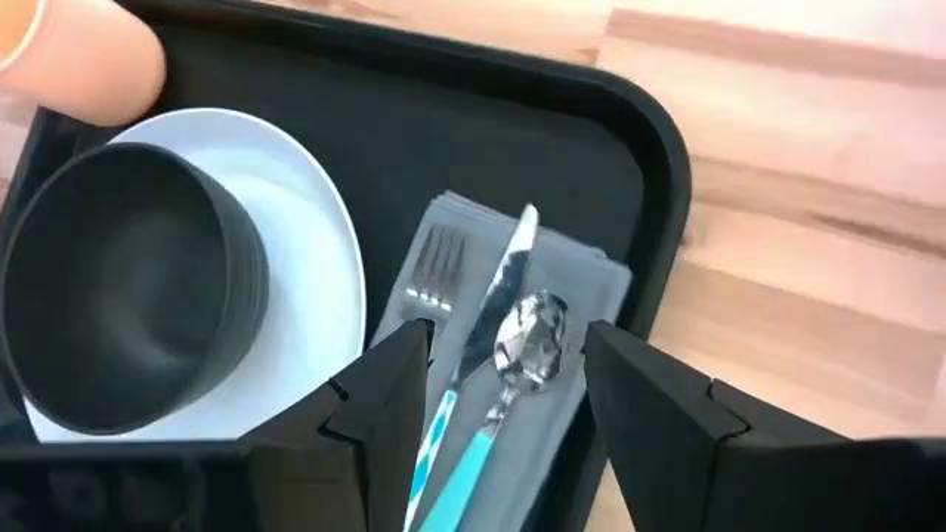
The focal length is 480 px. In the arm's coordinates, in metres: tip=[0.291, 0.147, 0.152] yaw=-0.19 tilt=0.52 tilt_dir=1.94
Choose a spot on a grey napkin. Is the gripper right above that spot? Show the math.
Grey napkin: at (591, 281)
Where the gripper would land: (580, 321)
Error right in the picture ≈ 0.008 m
Error up in the picture ≈ 0.021 m
Picture right, in the arm's axes = (cos(yaw), sin(yaw)) = (cos(-0.19), sin(-0.19)) = (0.982, -0.189)
Picture up, in the arm's axes = (-sin(yaw), cos(yaw)) = (0.189, 0.982)
Move = error right · picture right + error up · picture up = 0.008 · (0.982, -0.189) + 0.021 · (0.189, 0.982) = (0.012, 0.019) m
Goal = tip + move = (0.291, 0.147) + (0.012, 0.019) = (0.303, 0.166) m
Distance to move = √(0.012² + 0.019²) = 0.022 m
Lined up (within 0.02 m)? 0.022 ≥ 0.02, so no
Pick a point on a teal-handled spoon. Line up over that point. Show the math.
Teal-handled spoon: at (521, 333)
Where the gripper would land: (580, 321)
Error right in the picture ≈ -0.028 m
Error up in the picture ≈ -0.006 m
Picture right, in the arm's axes = (cos(yaw), sin(yaw)) = (cos(-0.19), sin(-0.19)) = (0.982, -0.189)
Picture up, in the arm's axes = (-sin(yaw), cos(yaw)) = (0.189, 0.982)
Move = error right · picture right + error up · picture up = -0.028 · (0.982, -0.189) + (-0.006) · (0.189, 0.982) = (-0.029, -0.001) m
Goal = tip + move = (0.291, 0.147) + (-0.029, -0.001) = (0.262, 0.146) m
Distance to move = √((-0.029)² + (-0.001)²) = 0.029 m
Lined up already (within 0.02 m)? 0.029 ≥ 0.02, so no
